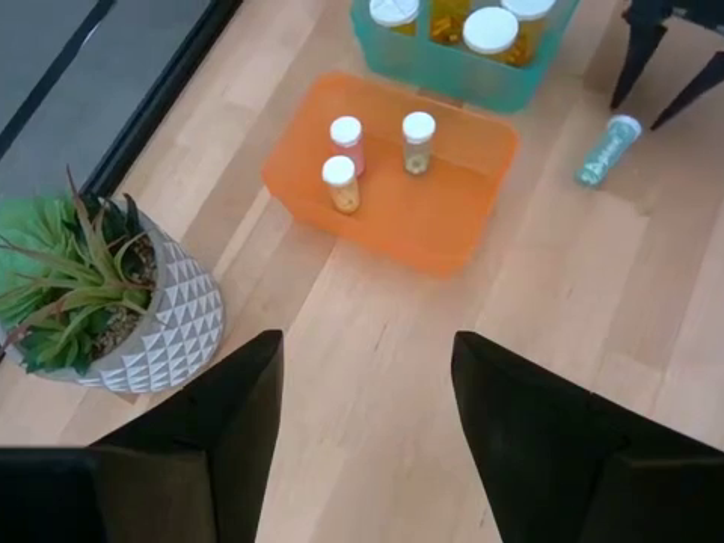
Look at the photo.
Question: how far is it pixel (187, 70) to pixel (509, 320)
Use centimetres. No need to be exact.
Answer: Approx. 43 centimetres.

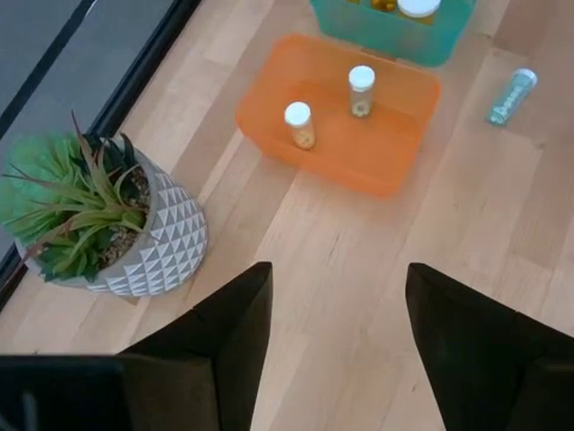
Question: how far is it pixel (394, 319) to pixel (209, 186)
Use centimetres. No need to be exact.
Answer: Approx. 25 centimetres.

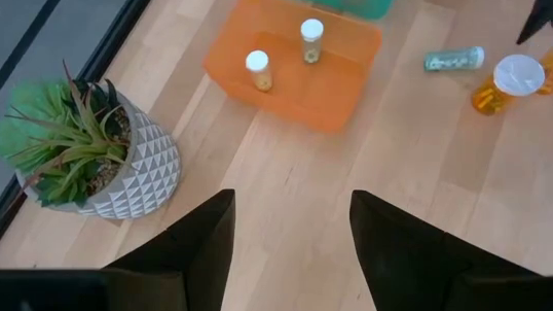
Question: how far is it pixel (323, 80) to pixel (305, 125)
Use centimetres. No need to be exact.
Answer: Approx. 7 centimetres.

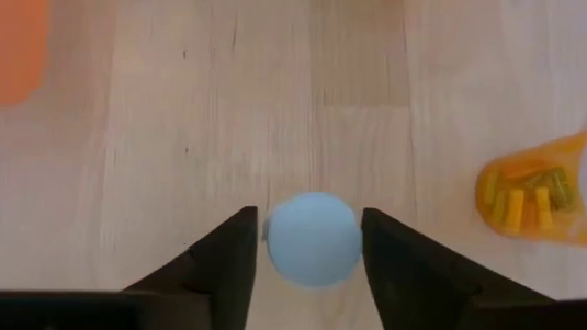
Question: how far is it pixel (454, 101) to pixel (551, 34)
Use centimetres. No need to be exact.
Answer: Approx. 6 centimetres.

